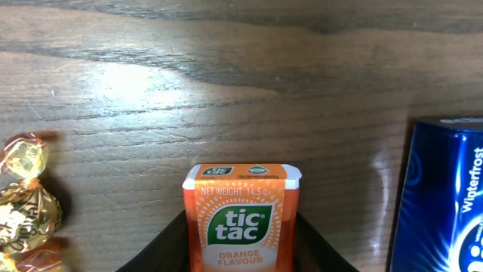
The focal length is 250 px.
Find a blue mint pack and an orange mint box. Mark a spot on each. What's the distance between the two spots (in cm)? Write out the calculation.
Blue mint pack: pixel (438, 241), depth: about 8.1 cm
Orange mint box: pixel (240, 196), depth: about 7.7 cm
Gap in the image plane: about 6.8 cm
Depth gap = 8.1 - 7.7 = 0.4 cm
Distance = sqrt(gap in the image plane^2 + depth gap^2) = sqrt(6.8^2 + 0.4^2) = 6.8 cm
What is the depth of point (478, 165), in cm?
7.4
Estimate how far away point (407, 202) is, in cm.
9.4
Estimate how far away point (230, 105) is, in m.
0.091
